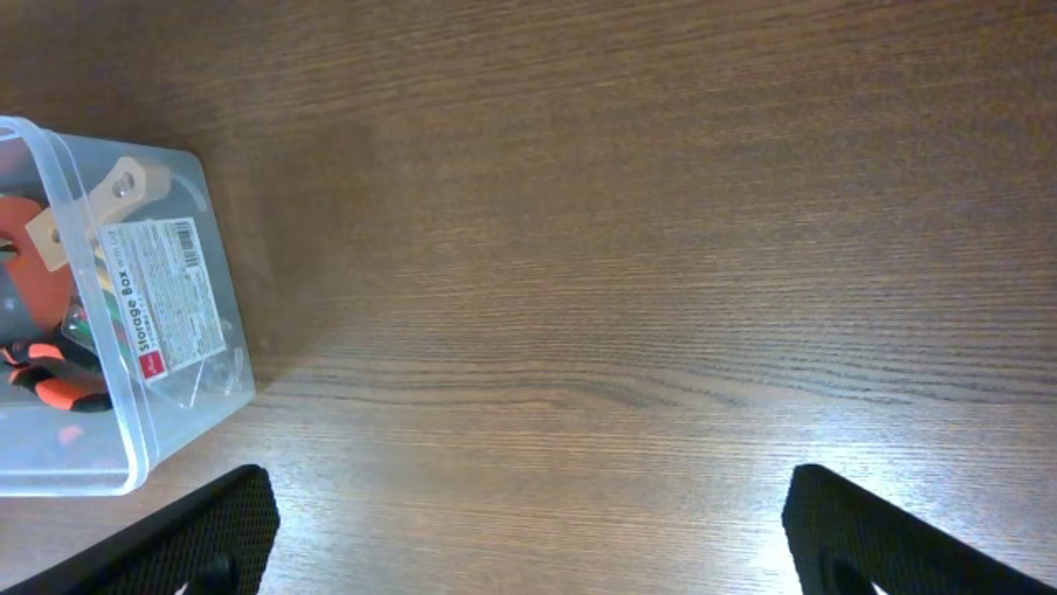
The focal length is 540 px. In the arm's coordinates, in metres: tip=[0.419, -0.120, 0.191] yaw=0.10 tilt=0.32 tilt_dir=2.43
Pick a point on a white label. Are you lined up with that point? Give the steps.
White label: at (156, 263)
Going straight down, the gripper lands at: (609, 288)
Offset right in the picture ≈ -0.231 m
Offset up in the picture ≈ 0.013 m
Picture right, in the arm's axes = (cos(yaw), sin(yaw)) = (cos(0.10), sin(0.10)) = (0.995, 0.100)
Picture up, in the arm's axes = (-sin(yaw), cos(yaw)) = (-0.100, 0.995)
Move = offset right × picture right + offset up × picture up = -0.231 × (0.995, 0.100) + 0.013 × (-0.100, 0.995) = (-0.231, -0.010) m
Target = tip + move = (0.419, -0.120) + (-0.231, -0.010) = (0.188, -0.130) m
Length of the move = √((-0.231)² + (-0.010)²) = 0.231 m
Lined up (within 0.02 m)? 0.231 ≥ 0.02, so no
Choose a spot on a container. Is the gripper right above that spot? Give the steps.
Container: at (129, 223)
Going straight down, the gripper lands at: (609, 288)
Offset right in the picture ≈ -0.234 m
Offset up in the picture ≈ 0.035 m
Picture right, in the arm's axes = (cos(yaw), sin(yaw)) = (cos(0.10), sin(0.10)) = (0.995, 0.100)
Picture up, in the arm's axes = (-sin(yaw), cos(yaw)) = (-0.100, 0.995)
Move = offset right × picture right + offset up × picture up = -0.234 × (0.995, 0.100) + 0.035 × (-0.100, 0.995) = (-0.236, 0.011) m
Target = tip + move = (0.419, -0.120) + (-0.236, 0.011) = (0.183, -0.109) m
Length of the move = √((-0.236)² + 0.011²) = 0.236 m
Lined up (within 0.02 m)? 0.236 ≥ 0.02, so no
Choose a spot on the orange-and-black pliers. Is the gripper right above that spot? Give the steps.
Orange-and-black pliers: at (68, 395)
Going straight down, the gripper lands at: (609, 288)
Offset right in the picture ≈ -0.371 m
Offset up in the picture ≈ -0.091 m
Picture right, in the arm's axes = (cos(yaw), sin(yaw)) = (cos(0.10), sin(0.10)) = (0.995, 0.100)
Picture up, in the arm's axes = (-sin(yaw), cos(yaw)) = (-0.100, 0.995)
Move = offset right × picture right + offset up × picture up = -0.371 × (0.995, 0.100) + (-0.091) × (-0.100, 0.995) = (-0.360, -0.128) m
Target = tip + move = (0.419, -0.120) + (-0.360, -0.128) = (0.059, -0.248) m
Length of the move = √((-0.360)² + (-0.128)²) = 0.382 m
Lined up (within 0.02 m)? 0.382 ≥ 0.02, so no
